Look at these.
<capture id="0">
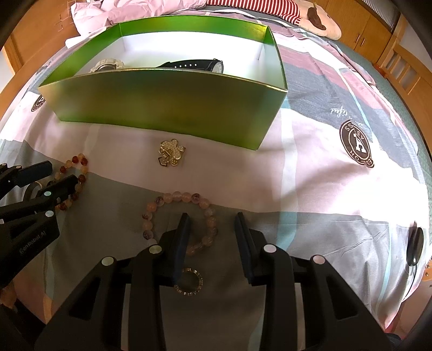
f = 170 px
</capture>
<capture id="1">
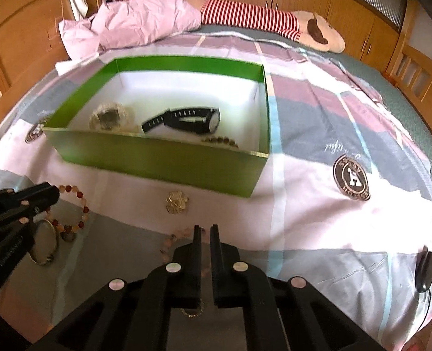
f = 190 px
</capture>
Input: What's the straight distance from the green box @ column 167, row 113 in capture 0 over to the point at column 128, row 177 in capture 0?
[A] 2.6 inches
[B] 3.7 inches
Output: [A] 2.6 inches
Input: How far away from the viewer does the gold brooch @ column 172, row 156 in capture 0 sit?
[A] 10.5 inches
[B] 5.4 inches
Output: [B] 5.4 inches
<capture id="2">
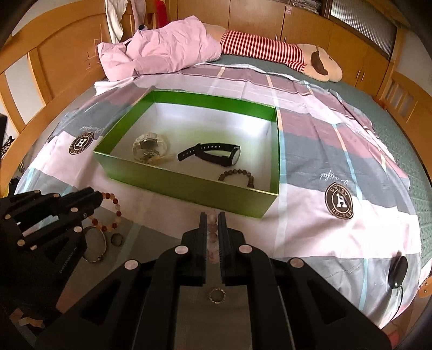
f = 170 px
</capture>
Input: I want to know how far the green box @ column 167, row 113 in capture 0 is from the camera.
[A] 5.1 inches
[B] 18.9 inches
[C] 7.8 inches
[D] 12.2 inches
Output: [A] 5.1 inches
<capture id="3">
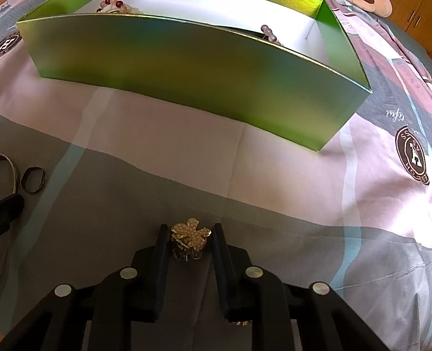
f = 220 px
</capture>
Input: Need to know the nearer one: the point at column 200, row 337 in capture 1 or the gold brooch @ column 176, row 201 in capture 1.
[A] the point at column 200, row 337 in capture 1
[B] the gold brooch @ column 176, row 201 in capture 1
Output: [A] the point at column 200, row 337 in capture 1
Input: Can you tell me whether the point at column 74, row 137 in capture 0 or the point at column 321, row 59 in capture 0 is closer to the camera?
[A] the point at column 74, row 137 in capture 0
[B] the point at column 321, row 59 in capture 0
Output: [A] the point at column 74, row 137 in capture 0
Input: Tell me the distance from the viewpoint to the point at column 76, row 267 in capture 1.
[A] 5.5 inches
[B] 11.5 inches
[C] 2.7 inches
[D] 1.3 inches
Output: [A] 5.5 inches
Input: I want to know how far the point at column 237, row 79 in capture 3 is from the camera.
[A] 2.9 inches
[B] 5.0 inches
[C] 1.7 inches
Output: [B] 5.0 inches
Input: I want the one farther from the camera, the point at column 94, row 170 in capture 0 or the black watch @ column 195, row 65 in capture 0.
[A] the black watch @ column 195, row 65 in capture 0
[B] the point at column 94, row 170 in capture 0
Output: [A] the black watch @ column 195, row 65 in capture 0
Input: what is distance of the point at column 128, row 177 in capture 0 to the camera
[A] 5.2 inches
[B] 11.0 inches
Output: [A] 5.2 inches
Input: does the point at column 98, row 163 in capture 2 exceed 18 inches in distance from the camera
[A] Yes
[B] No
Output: [B] No
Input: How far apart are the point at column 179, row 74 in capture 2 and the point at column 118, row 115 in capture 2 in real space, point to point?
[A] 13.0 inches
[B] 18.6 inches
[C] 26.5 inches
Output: [A] 13.0 inches
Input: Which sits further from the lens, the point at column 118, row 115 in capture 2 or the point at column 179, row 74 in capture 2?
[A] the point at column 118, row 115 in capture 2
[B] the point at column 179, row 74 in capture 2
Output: [B] the point at column 179, row 74 in capture 2
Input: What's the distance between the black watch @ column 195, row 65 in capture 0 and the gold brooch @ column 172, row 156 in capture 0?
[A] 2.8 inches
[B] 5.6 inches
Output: [B] 5.6 inches
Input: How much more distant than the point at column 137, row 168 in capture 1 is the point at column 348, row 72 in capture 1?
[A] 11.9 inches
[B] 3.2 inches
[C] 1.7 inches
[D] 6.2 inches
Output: [A] 11.9 inches
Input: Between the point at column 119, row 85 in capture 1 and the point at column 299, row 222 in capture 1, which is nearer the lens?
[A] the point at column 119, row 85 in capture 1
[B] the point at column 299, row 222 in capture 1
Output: [B] the point at column 299, row 222 in capture 1
